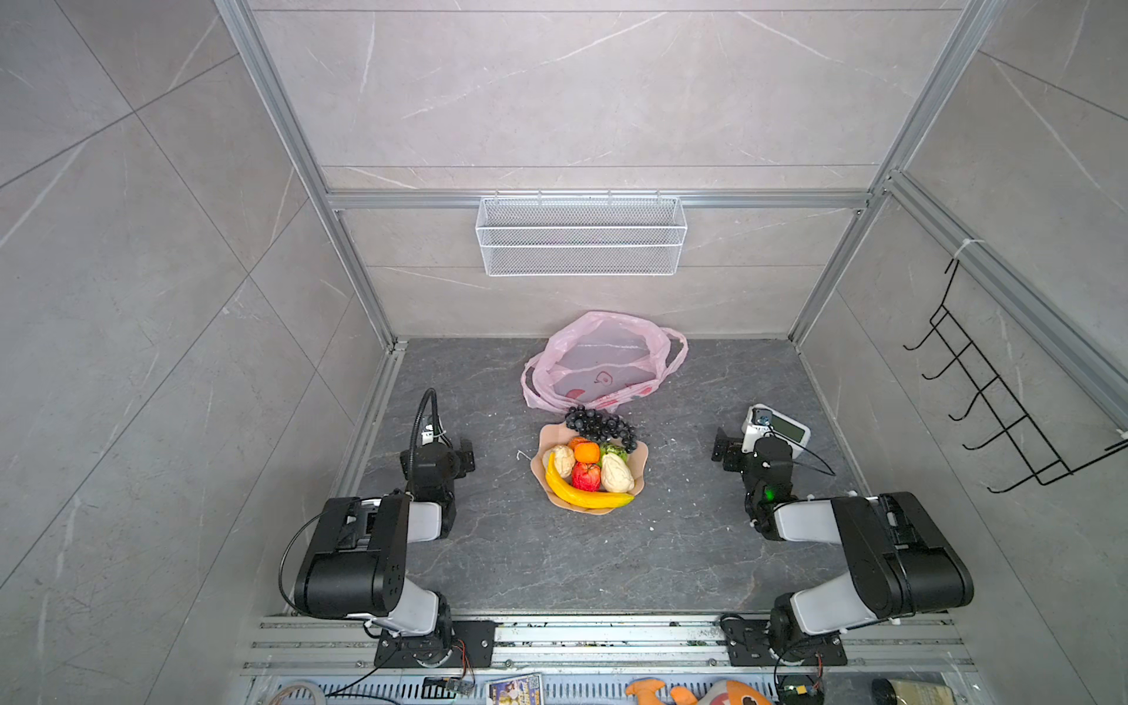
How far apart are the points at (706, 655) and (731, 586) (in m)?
0.132
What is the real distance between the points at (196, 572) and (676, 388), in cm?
99.8
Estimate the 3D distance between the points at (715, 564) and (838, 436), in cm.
50.8
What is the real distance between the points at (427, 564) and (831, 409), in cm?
104.8
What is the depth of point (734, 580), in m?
0.820
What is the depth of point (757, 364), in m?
1.175
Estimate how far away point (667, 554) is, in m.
0.853
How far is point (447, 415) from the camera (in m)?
1.074
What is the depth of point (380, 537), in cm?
47.3
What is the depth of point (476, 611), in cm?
79.8
